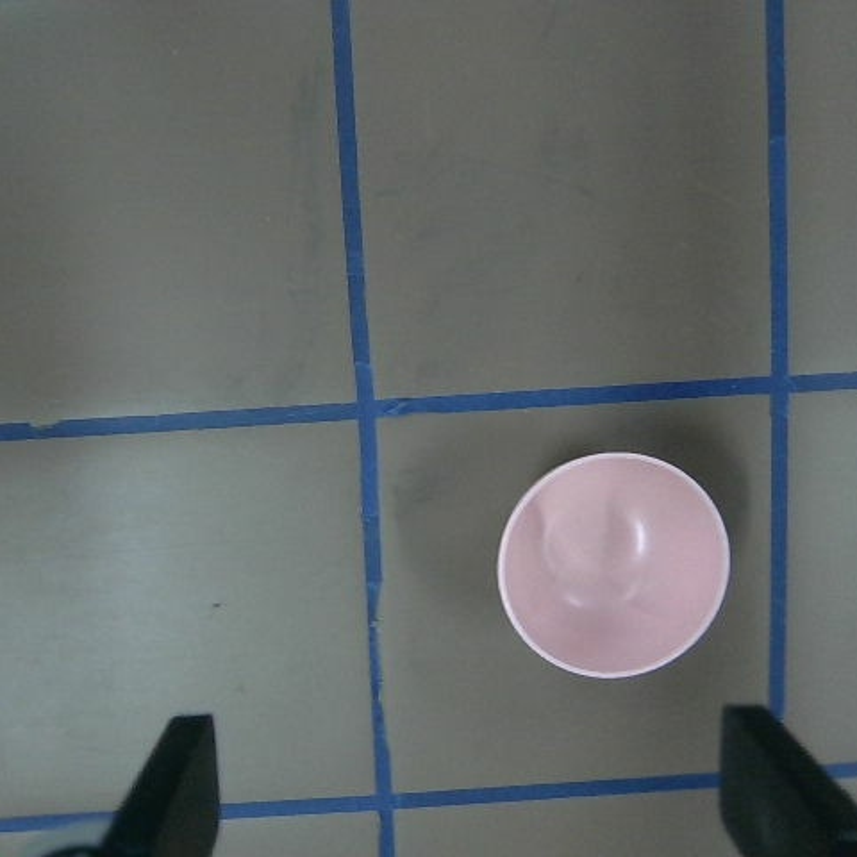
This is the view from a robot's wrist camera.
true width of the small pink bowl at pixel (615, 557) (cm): 12
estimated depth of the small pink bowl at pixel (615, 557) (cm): 48
